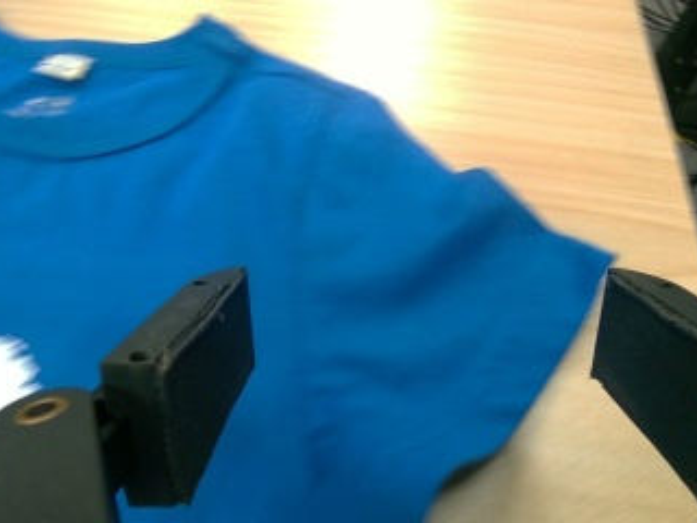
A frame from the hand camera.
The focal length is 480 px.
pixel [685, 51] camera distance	1150 millimeters.
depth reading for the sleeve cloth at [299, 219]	166 millimeters.
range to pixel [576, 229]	162 millimeters.
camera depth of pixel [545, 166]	179 millimeters.
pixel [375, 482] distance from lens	121 millimeters.
